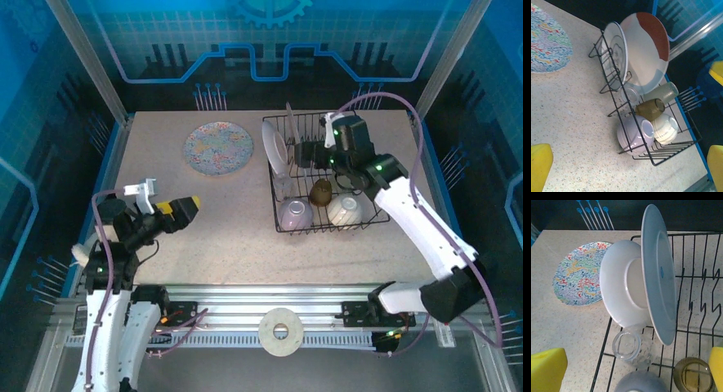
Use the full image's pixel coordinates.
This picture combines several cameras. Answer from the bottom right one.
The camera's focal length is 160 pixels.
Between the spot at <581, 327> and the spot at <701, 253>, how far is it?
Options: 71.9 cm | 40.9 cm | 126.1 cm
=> 40.9 cm
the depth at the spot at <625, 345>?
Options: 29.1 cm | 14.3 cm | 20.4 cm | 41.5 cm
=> 29.1 cm
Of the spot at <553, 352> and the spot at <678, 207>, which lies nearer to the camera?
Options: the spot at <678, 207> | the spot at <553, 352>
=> the spot at <553, 352>
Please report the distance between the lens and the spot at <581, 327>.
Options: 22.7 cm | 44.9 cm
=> 44.9 cm
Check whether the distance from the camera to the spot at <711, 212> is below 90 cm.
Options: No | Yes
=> Yes
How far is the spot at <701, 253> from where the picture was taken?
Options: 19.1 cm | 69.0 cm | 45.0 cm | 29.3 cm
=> 45.0 cm
